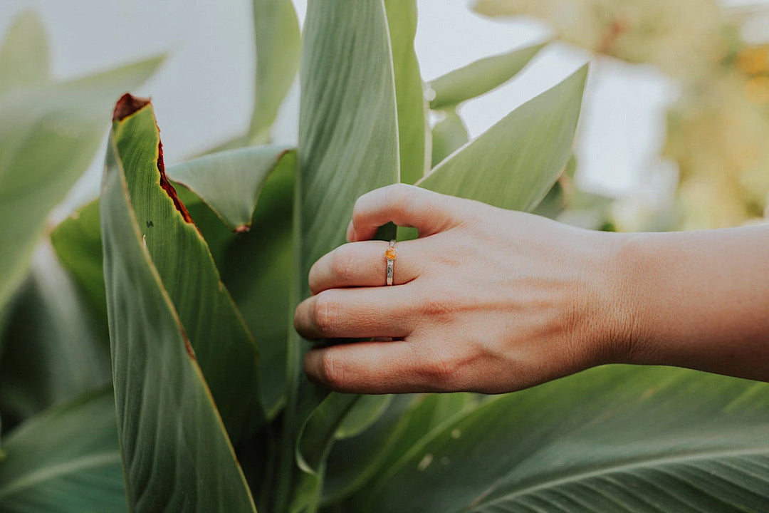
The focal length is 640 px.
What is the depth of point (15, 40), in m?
0.36
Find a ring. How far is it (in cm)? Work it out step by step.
Pixel: (390, 260)
Edge pixels: (388, 284), (392, 239)
Size in the image = √((392 − 388)² + (284 − 239)²) = 45 px
Actual size ≈ 1.9 cm
Distance = focal length × actual size / size in the image = 640 × 1.9 / 45 = 27.0 cm
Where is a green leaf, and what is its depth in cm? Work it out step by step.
Pixel: (188, 275)
Edge pixels: (120, 103), (252, 429)
Size in the image = √((252 − 120)² + (429 − 103)²) = 352 px
Actual size ≈ 14.0 cm
Distance = focal length × actual size / size in the image = 640 × 14.0 / 352 = 25.5 cm
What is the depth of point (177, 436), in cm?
21.5
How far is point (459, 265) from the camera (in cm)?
27.9
